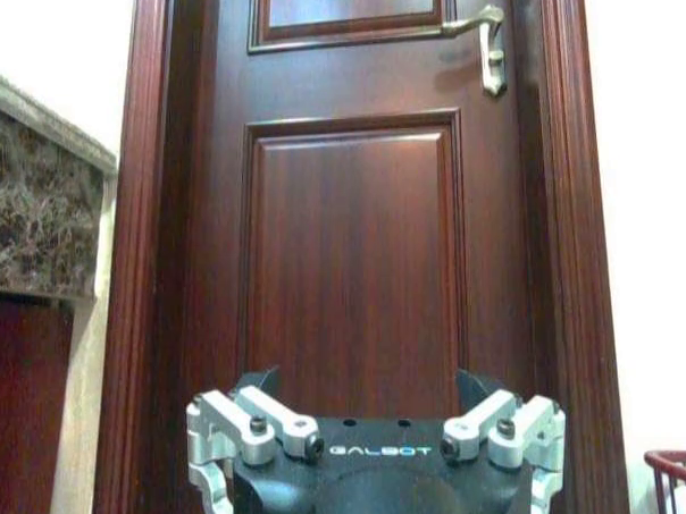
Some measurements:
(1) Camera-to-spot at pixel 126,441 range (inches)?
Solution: around 24.3 in
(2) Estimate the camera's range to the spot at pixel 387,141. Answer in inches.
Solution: around 29.7 in
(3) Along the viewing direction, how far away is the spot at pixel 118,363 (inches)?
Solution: around 25.0 in
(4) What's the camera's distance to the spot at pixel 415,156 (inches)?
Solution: around 29.2 in
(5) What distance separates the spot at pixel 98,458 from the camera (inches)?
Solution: around 24.1 in
